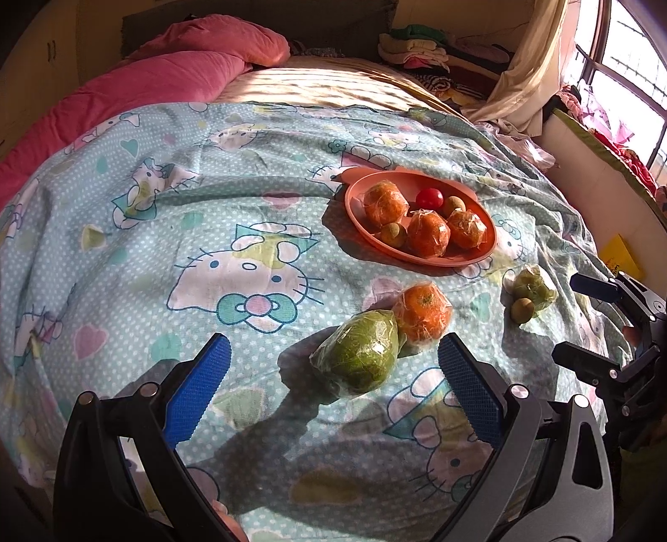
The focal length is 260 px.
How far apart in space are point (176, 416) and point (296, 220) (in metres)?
0.189

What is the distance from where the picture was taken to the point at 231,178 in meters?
0.220

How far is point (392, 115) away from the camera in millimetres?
463

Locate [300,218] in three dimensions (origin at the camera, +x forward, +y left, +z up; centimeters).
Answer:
(22.6, 2.9, 4.6)

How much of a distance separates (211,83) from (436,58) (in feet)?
4.745

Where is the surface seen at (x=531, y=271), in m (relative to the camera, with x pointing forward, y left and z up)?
(0.194, -0.190, -0.001)

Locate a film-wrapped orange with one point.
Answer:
(424,311)

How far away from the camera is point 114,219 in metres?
0.178

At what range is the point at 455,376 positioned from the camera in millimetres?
93

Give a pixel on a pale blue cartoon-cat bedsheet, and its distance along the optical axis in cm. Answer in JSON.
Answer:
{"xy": [165, 233], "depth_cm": 19.7}

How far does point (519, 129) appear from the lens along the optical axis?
1219 mm

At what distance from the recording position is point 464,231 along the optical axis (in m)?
0.214

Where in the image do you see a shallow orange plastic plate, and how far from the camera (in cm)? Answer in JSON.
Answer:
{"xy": [358, 200], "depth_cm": 23.9}

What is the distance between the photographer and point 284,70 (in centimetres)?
75.4

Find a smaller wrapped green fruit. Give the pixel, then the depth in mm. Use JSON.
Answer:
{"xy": [534, 287], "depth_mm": 186}

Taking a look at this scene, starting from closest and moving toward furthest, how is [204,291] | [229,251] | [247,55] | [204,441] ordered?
[204,441] < [204,291] < [229,251] < [247,55]

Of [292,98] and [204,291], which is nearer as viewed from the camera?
[204,291]

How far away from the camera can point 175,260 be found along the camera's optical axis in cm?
17.8

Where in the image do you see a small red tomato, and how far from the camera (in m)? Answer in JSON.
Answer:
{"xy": [430, 198], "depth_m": 0.251}

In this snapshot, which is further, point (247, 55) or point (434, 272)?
point (247, 55)

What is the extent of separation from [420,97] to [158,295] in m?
0.881

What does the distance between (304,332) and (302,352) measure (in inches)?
0.53

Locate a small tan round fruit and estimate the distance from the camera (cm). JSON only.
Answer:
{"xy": [522, 310], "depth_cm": 18.4}
